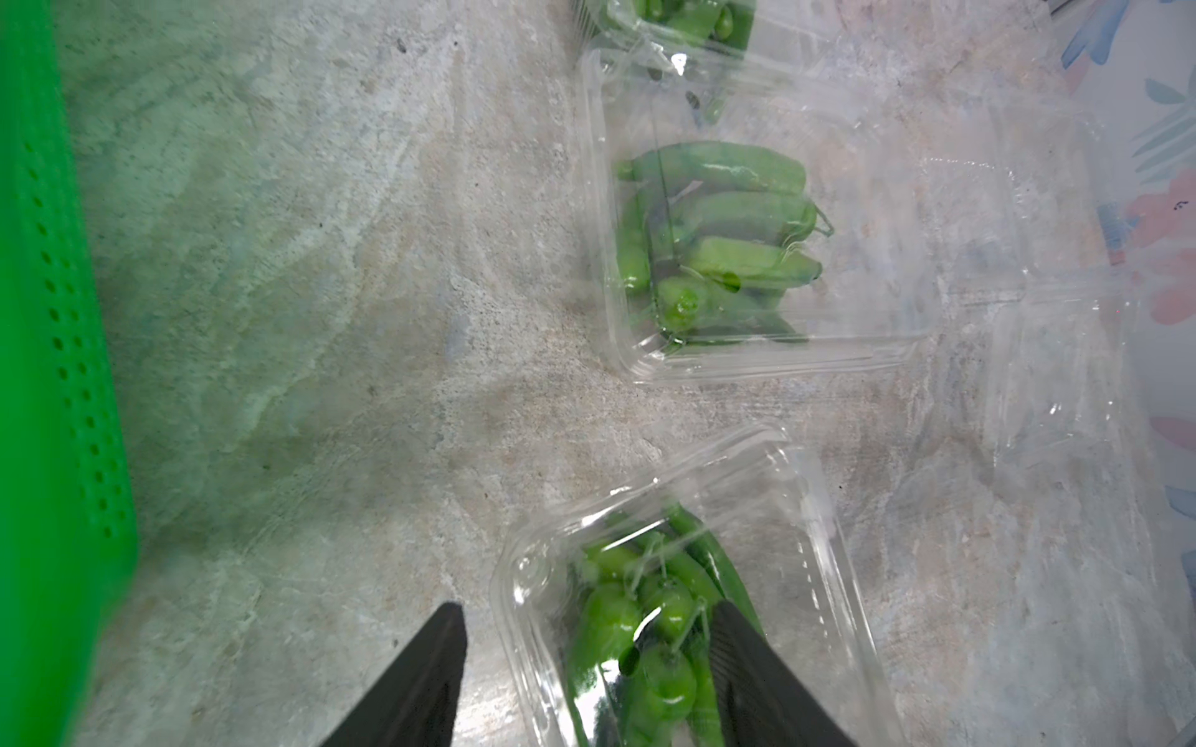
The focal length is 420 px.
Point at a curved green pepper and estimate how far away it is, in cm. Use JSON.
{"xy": [737, 167], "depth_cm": 20.7}
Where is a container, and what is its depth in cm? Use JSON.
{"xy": [745, 480], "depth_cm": 23.2}
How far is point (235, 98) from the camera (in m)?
0.169
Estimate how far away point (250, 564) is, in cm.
14.9
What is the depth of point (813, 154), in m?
0.294
